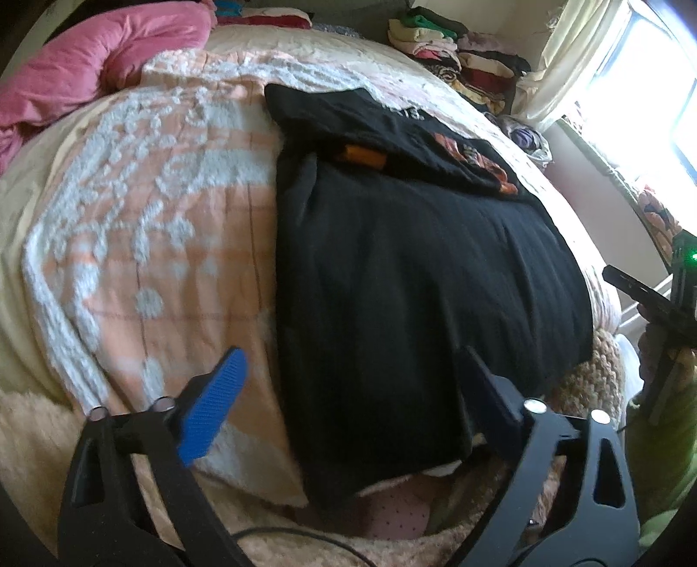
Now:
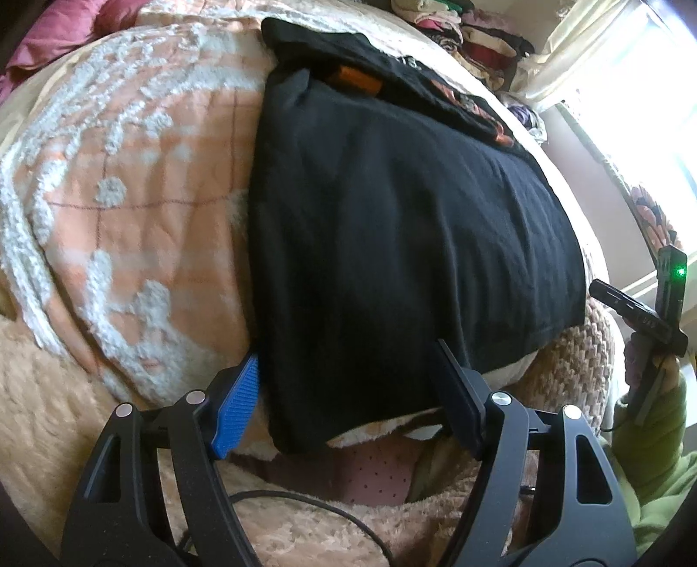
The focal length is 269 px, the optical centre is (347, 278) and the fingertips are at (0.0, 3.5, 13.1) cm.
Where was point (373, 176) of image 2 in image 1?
[382, 281]
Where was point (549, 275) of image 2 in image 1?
[554, 327]
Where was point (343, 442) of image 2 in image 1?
[365, 492]
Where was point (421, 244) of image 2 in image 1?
[427, 338]
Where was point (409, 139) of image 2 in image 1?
[414, 225]
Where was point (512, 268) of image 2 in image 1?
[515, 336]
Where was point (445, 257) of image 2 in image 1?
[449, 344]
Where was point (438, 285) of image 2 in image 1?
[442, 372]
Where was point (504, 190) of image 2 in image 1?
[508, 252]
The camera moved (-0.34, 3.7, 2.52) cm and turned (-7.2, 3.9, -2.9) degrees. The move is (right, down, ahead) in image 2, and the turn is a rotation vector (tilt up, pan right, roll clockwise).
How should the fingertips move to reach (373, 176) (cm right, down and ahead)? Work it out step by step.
In image 1: (382, 281)
Lens distortion: too large to triangulate
Depth ≈ 14.1 cm
Right of the camera ≈ 1.4 cm
Down from the camera ≈ -5.6 cm
From the fingertips = (right, down, depth) − fingertips = (1.4, -5.6, 14.1) − (0.0, 3.5, 13.1) = (1.4, -9.1, 1.0) cm
Between the fingers? no
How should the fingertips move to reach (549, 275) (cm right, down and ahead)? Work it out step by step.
In image 1: (554, 327)
Lens distortion: too large to triangulate
Depth ≈ 22.3 cm
Right of the camera ≈ 21.1 cm
Down from the camera ≈ -0.3 cm
From the fingertips = (right, down, depth) − fingertips = (21.1, -0.3, 22.3) − (0.0, 3.5, 13.1) = (21.1, -3.8, 9.2) cm
Between the fingers? no
